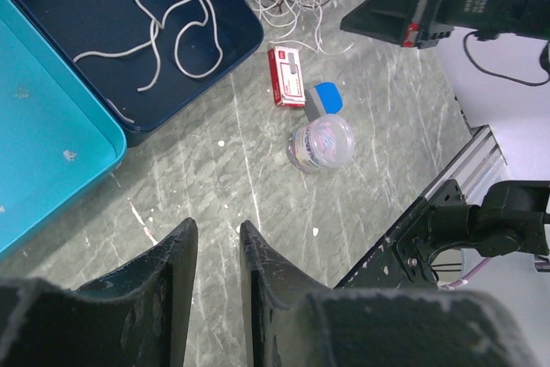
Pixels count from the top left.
Prompt: Move the dark blue tray near (85, 26), not the camera: which way, horizontally, gets it centred in the image?
[a] right [b] left
Response: a

Prompt: Pick right or left: where is the red-and-white box near (283, 55) relative to the dark blue tray near (85, 26) in the photo?
[a] left [b] right
Response: b

